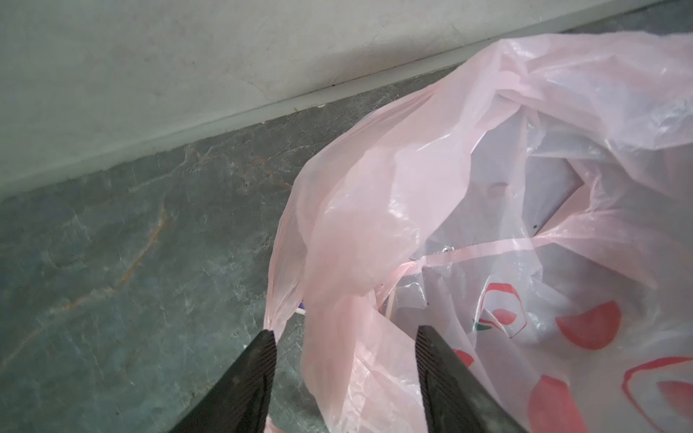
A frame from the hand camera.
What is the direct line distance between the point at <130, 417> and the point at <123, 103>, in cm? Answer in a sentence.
From the point at <130, 417> to the point at <123, 103> it is 24.7 cm.

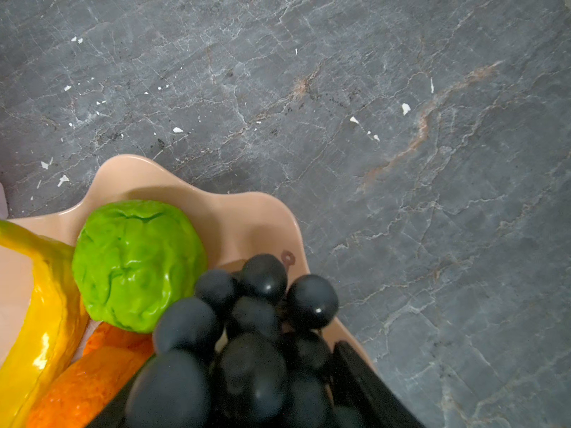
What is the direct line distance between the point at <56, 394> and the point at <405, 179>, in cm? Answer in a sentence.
From the point at <56, 394> to the point at <405, 179> it is 25.3 cm.

